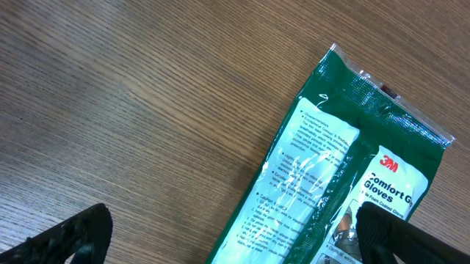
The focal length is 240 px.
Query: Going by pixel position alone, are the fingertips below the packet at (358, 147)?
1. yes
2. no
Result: 1
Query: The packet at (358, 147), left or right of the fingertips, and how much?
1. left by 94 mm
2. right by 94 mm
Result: 2
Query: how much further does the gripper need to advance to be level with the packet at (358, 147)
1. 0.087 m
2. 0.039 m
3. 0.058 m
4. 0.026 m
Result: 1
